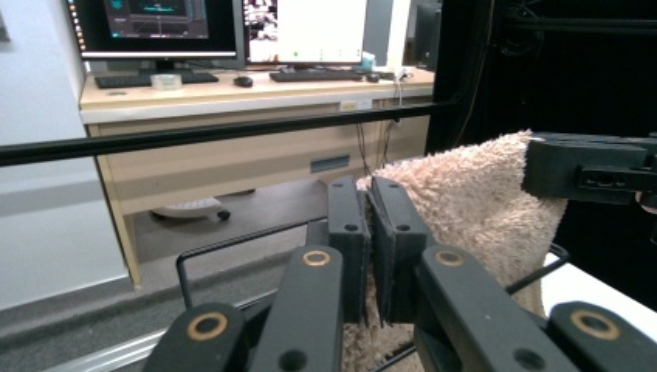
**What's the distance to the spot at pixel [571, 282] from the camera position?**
about 57 cm

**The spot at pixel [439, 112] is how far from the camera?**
about 138 cm

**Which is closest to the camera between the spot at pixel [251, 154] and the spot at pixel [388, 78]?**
the spot at pixel [251, 154]

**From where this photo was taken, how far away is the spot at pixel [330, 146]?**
about 158 cm

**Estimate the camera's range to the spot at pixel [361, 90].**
about 151 cm

